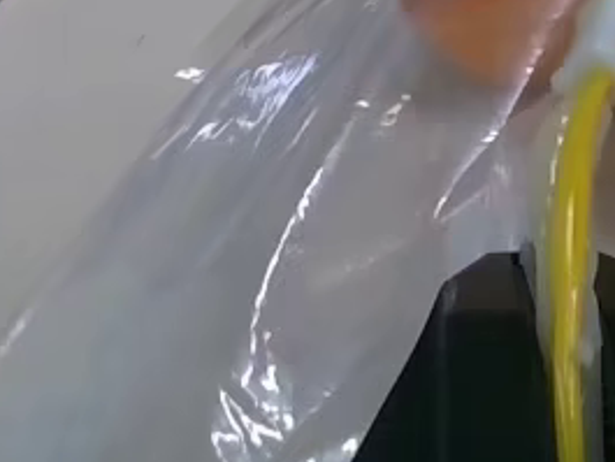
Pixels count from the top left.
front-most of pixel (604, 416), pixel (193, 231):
Pixel (604, 416)
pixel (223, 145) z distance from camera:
22.9cm
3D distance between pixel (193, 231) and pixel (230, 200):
1.1cm
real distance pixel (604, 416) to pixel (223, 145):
17.1cm
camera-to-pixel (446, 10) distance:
19.2cm
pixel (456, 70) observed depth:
19.5cm
